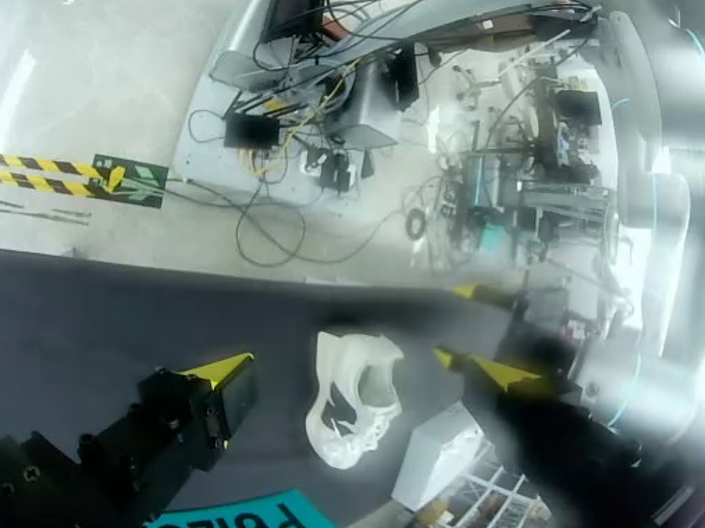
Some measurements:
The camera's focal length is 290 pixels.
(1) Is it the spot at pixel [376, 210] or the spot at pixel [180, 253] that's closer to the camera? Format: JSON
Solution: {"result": "spot at pixel [180, 253]"}
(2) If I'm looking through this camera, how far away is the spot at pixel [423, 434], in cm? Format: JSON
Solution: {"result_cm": 66.4}
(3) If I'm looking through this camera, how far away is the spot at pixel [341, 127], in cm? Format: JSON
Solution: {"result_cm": 105.4}
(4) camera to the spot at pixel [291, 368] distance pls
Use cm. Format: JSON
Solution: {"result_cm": 40.4}
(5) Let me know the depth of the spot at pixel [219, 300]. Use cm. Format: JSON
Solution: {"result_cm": 32.2}
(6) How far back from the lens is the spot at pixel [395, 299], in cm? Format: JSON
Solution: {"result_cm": 54.3}
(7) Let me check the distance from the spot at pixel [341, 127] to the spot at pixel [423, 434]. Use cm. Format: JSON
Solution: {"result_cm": 108.2}
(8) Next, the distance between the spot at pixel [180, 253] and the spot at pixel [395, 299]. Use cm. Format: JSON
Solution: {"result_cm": 80.1}
